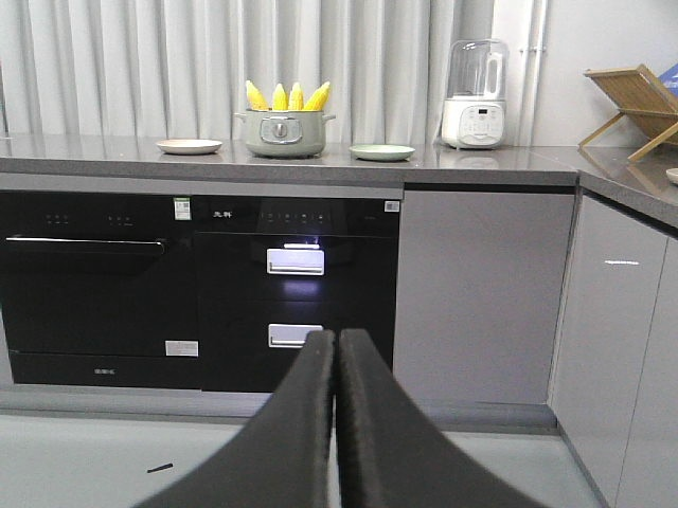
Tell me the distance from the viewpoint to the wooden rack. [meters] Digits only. 1.63
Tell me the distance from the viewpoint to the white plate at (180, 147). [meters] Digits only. 1.54
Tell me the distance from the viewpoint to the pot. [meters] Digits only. 1.48
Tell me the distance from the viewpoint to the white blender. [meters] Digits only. 1.76
